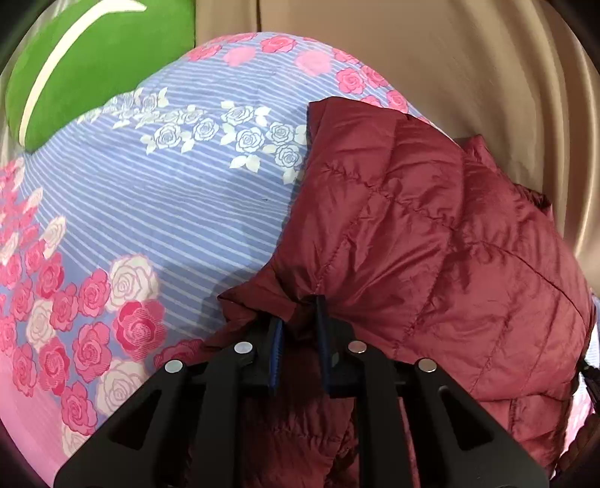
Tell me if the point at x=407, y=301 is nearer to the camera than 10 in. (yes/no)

Yes.

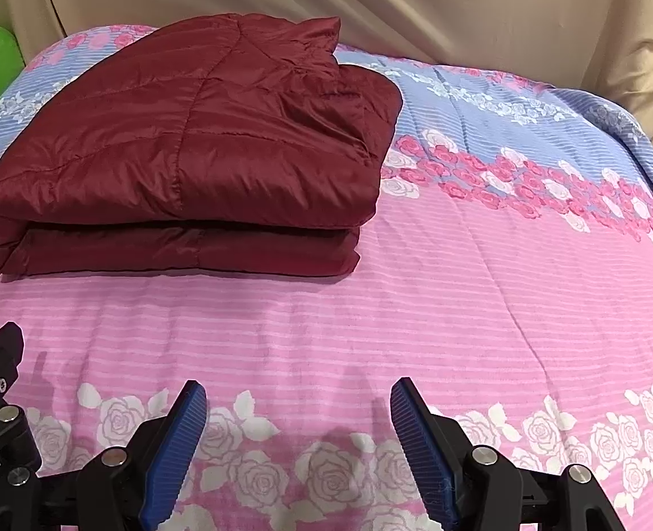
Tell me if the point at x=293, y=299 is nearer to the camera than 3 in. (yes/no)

No.

